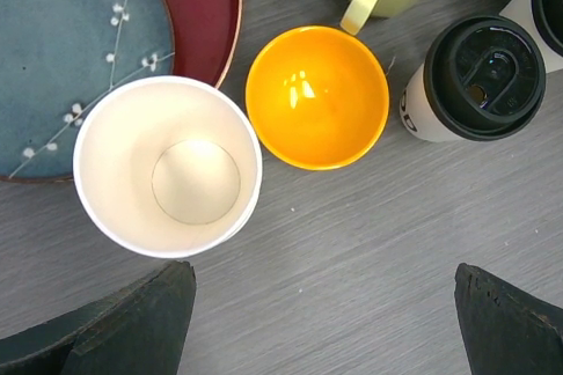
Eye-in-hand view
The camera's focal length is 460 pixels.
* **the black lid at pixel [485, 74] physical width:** 84 millimeters
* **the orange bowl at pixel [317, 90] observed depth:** 389 millimeters
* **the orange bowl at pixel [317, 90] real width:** 111 millimeters
